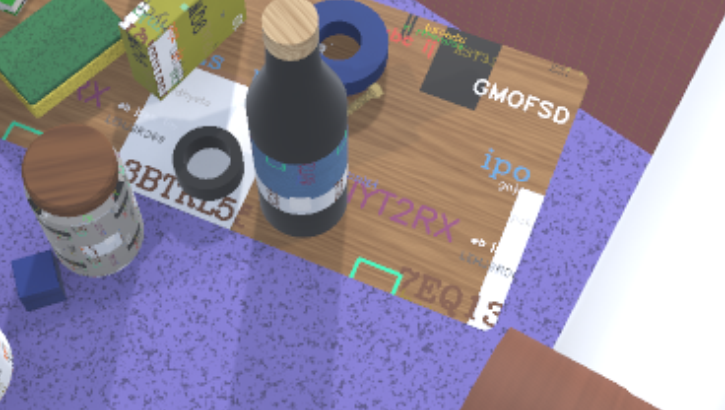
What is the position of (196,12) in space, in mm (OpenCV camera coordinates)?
(-112, -129, 899)

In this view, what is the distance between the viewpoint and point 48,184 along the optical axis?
79.4 centimetres

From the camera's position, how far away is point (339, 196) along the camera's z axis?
2.868ft

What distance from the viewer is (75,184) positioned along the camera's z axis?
2.604 feet

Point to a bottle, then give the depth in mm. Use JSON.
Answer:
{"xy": [298, 125], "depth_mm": 765}

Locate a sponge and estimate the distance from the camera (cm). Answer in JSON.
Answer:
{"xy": [58, 48], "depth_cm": 93.2}

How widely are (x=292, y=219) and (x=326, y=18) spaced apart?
16.0cm

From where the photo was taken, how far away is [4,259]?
897mm

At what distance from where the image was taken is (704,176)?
316 mm

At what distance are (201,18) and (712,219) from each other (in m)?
0.649

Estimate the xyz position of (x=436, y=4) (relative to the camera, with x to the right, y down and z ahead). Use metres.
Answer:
(0.089, -0.240, 1.620)

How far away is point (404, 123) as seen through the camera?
0.939m

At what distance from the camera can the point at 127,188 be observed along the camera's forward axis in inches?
32.60

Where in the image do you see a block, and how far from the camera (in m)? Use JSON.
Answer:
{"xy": [38, 280], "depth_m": 0.862}

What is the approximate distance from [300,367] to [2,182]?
245 mm

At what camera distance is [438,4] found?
1.617m
